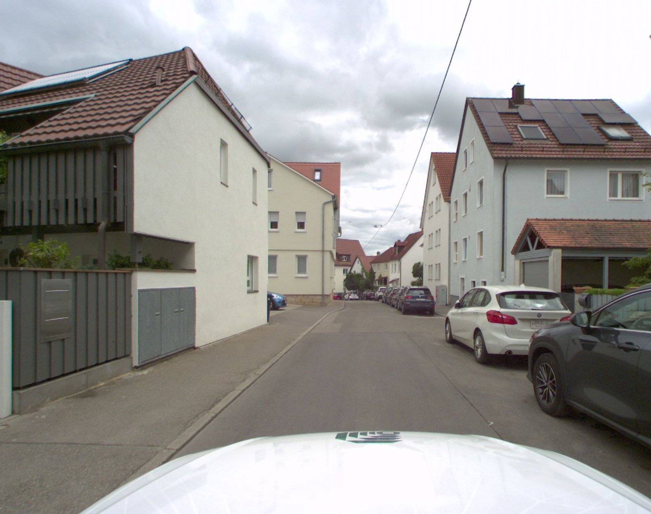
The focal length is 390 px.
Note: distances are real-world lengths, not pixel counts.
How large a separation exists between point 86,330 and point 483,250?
1818 centimetres

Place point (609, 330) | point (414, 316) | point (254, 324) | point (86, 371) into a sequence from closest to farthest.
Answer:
point (609, 330)
point (86, 371)
point (254, 324)
point (414, 316)

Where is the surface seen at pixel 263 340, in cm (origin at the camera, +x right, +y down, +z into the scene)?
(-157, 216, 1027)

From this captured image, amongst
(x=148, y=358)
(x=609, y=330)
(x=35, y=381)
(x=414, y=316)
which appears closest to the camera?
(x=609, y=330)

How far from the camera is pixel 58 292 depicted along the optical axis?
5256mm

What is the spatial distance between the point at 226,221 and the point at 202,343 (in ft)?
10.5

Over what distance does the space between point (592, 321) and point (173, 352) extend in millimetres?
6988

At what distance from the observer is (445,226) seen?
2932 cm

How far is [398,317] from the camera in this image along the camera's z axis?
708 inches

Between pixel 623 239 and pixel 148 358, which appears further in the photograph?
pixel 623 239

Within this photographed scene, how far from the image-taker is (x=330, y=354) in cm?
853

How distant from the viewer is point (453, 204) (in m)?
26.7

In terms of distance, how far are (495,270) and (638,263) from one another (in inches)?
312

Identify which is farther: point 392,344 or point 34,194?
point 392,344

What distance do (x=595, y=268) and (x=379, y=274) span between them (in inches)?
1998

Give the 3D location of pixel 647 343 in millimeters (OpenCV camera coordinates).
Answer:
(2566, 673, 2871)

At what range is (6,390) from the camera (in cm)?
459

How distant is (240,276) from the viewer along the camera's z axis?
11597 mm

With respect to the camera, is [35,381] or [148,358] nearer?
[35,381]

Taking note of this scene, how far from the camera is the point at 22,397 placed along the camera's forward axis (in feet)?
15.4

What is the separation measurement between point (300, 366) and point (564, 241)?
34.8 ft

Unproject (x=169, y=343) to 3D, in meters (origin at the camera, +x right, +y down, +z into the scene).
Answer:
(-2.88, 1.62, 7.64)

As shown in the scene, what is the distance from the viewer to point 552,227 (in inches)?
542
